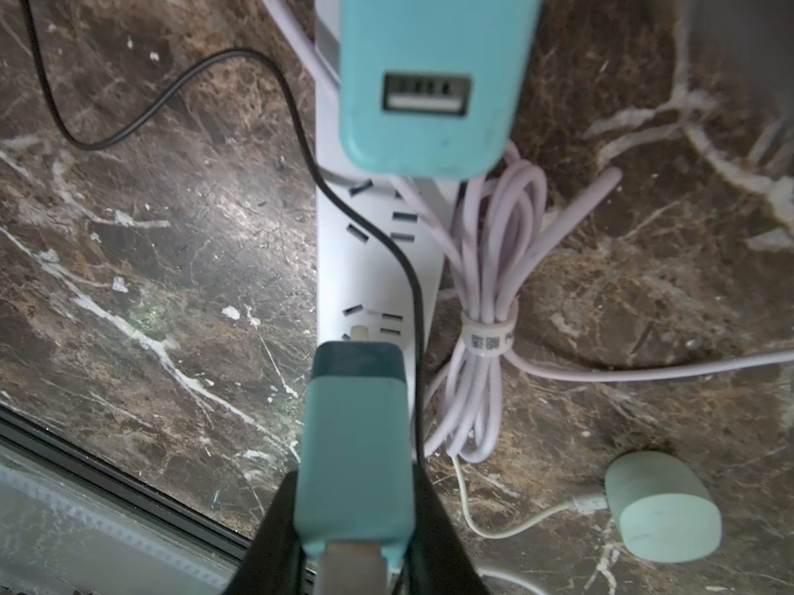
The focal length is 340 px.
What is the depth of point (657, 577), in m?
0.228
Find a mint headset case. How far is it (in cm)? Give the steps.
Location: (662, 507)
Edges: (635, 451), (688, 561)
Apparent size = sqrt((688 - 635)^2 + (561 - 451)^2) = 122 px
Actual size ≈ 6.0 cm
Distance = focal length * actual size / apparent size = 340 * 6.0 / 122 = 16.7 cm
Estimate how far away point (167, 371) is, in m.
0.209
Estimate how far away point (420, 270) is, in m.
0.111
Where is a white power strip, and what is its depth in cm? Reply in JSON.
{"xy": [370, 282], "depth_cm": 11.7}
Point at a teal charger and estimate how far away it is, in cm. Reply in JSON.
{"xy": [356, 427], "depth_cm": 8.0}
